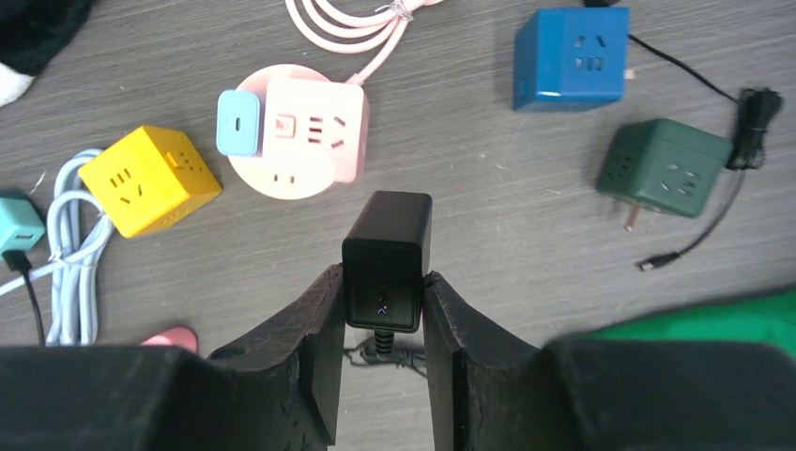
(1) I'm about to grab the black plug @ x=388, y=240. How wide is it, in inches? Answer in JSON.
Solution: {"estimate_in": 1.0}
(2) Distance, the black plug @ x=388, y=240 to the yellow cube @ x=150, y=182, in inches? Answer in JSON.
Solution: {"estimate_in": 9.2}
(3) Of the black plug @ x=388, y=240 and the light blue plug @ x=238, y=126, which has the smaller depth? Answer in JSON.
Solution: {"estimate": "black plug"}
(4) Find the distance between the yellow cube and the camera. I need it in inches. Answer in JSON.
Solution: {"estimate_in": 11.1}
